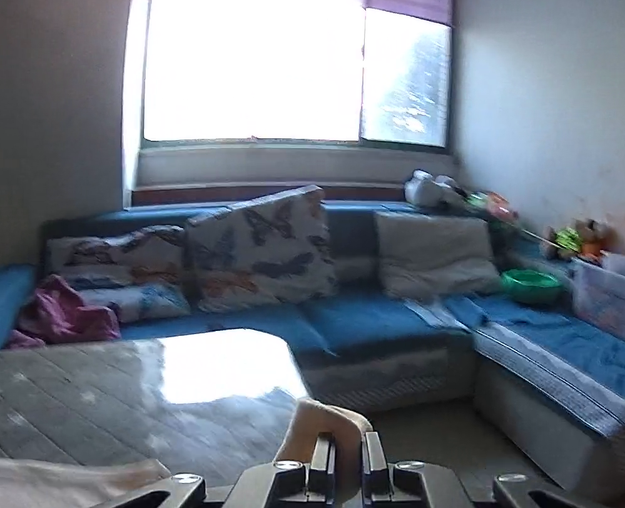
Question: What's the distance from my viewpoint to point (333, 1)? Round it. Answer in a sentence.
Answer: Point (333, 1) has a depth from the camera of 9 feet.

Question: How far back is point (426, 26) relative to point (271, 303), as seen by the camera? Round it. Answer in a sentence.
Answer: Taking point (271, 303) as the reference, point (426, 26) is farther away by 3 feet.

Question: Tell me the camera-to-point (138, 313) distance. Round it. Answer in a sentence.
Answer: In this image, the depth of point (138, 313) is roughly 5 feet.

